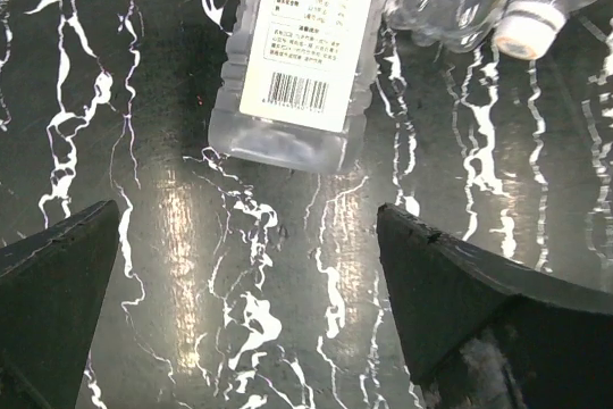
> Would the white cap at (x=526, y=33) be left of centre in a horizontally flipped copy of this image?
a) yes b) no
a
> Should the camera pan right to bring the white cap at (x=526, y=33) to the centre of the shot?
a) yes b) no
a
